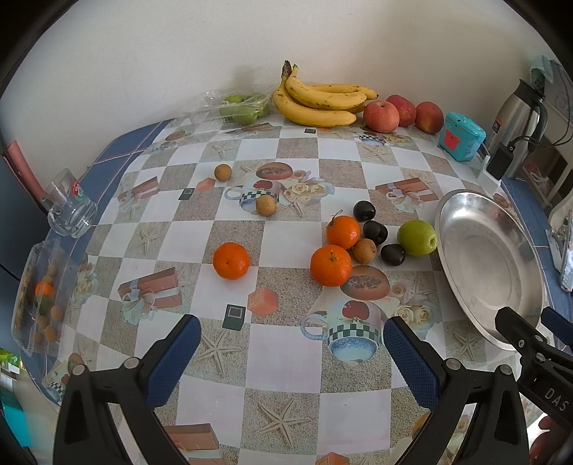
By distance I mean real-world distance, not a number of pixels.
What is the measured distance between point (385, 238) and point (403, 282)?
0.052 m

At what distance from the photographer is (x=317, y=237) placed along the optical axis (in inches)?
9.57

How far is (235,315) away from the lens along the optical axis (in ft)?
0.655

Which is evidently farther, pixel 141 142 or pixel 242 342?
pixel 141 142

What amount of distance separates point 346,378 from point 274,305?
0.316 ft

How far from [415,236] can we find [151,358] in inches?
8.99

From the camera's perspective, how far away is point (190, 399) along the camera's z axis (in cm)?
15.6

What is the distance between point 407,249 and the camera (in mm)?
206

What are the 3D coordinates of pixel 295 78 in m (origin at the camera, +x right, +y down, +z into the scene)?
(0.010, -0.341, 0.334)

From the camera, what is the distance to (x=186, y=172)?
31.5 cm

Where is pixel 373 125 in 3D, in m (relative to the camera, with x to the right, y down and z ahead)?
(0.159, -0.243, 0.351)

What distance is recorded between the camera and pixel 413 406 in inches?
5.63

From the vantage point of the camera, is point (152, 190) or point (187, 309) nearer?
point (187, 309)

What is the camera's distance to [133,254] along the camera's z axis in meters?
0.241

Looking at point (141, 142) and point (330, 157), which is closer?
point (330, 157)

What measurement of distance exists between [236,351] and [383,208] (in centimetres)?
23.8

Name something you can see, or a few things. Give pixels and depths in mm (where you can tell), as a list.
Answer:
- green apple [416,237]: 195 mm
- glass mug [70,209]

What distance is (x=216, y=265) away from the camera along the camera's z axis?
203 millimetres
